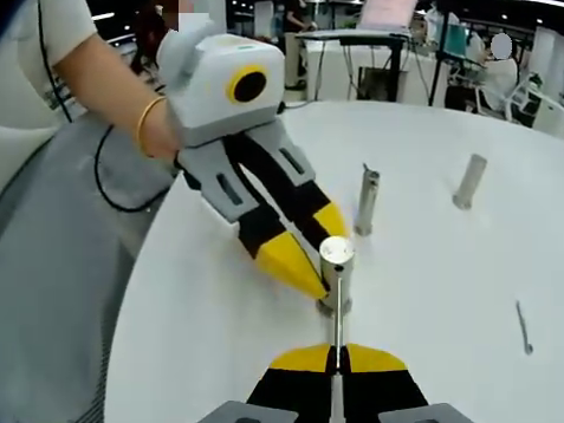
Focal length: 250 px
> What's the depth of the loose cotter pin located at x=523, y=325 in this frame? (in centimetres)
about 11.9cm
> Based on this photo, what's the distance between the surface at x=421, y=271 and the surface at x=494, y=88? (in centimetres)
about 221.5cm
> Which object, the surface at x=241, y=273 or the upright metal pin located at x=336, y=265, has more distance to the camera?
the surface at x=241, y=273
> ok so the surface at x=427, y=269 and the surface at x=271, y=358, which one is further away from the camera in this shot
the surface at x=427, y=269
